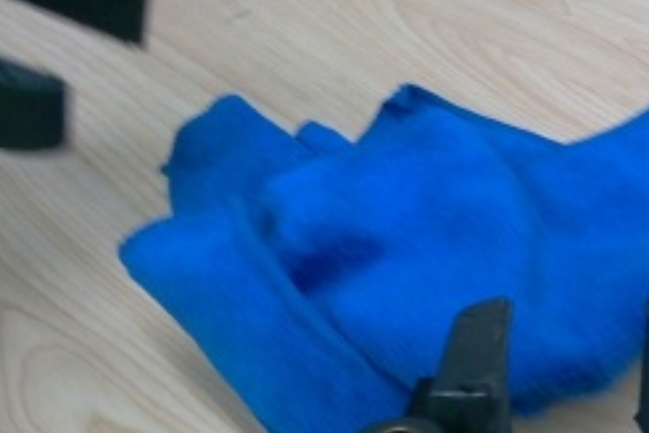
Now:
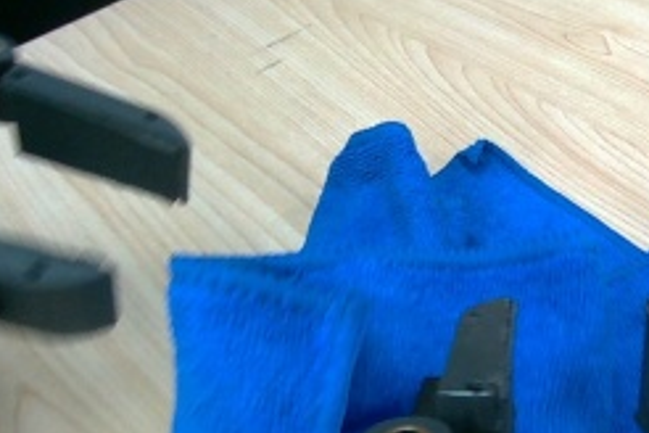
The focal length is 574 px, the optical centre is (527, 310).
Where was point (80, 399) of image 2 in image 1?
[65, 312]
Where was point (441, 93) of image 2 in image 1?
[412, 44]
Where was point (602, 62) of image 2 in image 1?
[563, 20]
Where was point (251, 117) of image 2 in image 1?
[223, 62]
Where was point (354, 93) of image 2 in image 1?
[326, 42]
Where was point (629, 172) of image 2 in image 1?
[589, 115]
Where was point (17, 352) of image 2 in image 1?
out of view
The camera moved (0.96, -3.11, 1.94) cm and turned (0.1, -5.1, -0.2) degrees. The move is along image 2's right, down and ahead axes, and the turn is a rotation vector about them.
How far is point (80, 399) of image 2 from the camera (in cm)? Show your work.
In image 1: (65, 312)
Lens distortion: small
Corrected for the turn = (65, 312) rotated by (-0.1, 5.1, 0.2) degrees = (144, 311)
Disparity in y = 311 − 399 = -88 px
Pixels from centre = 311 − 310 = 1 px
Depth = (focal length × move down − pixels from centre × move ahead) / disparity = (574 × (-3.11) − 1 × 1.94) / (-88) = (-1785.14 − 1.94) / (-88) = -1787.08 / (-88) = 20.3 cm
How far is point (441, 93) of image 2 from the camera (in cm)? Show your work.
In image 1: (412, 44)
Lens distortion: small
Corrected for the turn = (412, 44) rotated by (-0.1, 5.1, 0.2) degrees = (465, 49)
Disparity in y = 49 − 93 = -44 px
Pixels from centre = 49 − 310 = -261 px
Depth = (focal length × move down − pixels from centre × move ahead) / disparity = (574 × (-3.11) − (-261) × 1.94) / (-44) = (-1785.14 − (-506.34)) / (-44) = -1278.8 / (-44) = 29.1 cm
